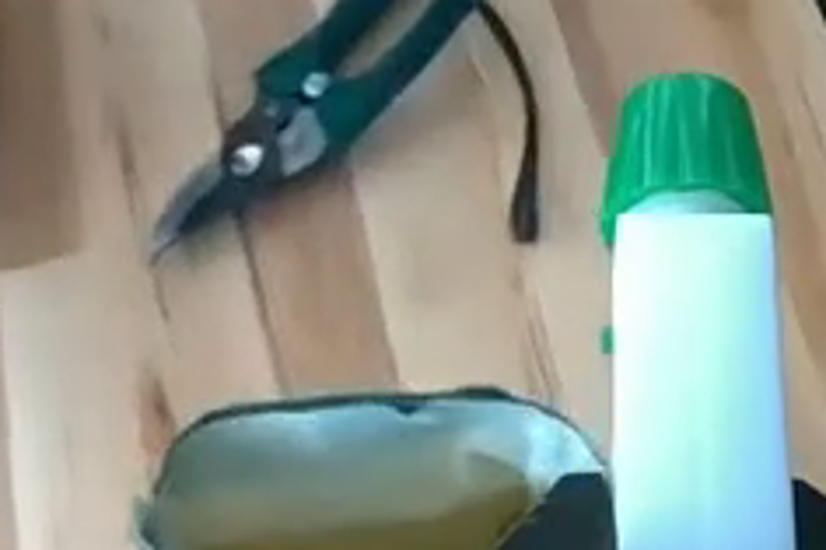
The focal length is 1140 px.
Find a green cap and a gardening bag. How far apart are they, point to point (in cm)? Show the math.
Green cap: at (687, 145), depth ≈ 10.3 cm
Gardening bag: at (330, 509), depth ≈ 21.9 cm
Difference in the image plane ≈ 7.6 cm
Depth difference = 21.9 - 10.3 = 11.6 cm
Distance = √(difference in the image plane² + depth difference²) = √(7.6² + 11.6²) = 13.9 cm
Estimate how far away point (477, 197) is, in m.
0.401
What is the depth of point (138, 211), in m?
0.408
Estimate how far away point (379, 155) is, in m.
0.410
